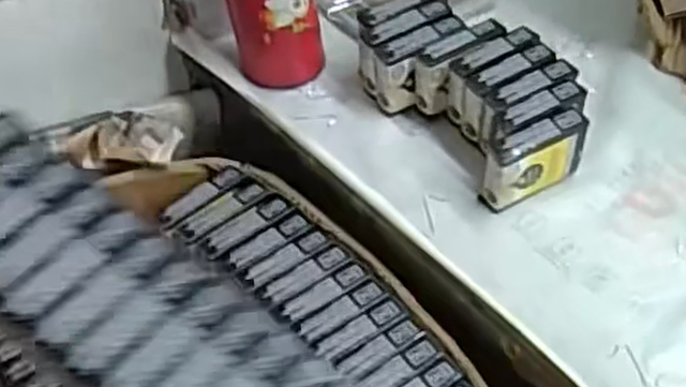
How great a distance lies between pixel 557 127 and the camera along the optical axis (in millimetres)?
514

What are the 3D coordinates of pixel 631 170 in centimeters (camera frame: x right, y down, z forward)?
(21.0, -1.7, 55.4)

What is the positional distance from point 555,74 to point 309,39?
197mm

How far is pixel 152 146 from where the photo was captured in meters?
0.629

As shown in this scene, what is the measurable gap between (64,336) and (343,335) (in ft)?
0.657

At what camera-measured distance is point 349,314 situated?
537mm

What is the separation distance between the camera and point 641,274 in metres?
0.498

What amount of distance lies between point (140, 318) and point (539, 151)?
0.911ft

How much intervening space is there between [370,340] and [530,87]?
204 millimetres

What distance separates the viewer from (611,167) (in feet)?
1.831

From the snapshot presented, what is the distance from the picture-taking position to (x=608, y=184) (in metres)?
0.550

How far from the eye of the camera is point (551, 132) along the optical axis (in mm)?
511

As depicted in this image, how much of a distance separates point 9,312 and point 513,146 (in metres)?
0.293

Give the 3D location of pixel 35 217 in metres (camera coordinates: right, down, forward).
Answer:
(-0.132, 0.011, 0.388)

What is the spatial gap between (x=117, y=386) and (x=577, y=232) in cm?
30.8

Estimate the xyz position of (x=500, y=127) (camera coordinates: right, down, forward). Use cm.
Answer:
(10.5, -4.4, 52.4)

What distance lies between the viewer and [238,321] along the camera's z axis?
372 mm

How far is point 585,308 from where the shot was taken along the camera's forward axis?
487 mm
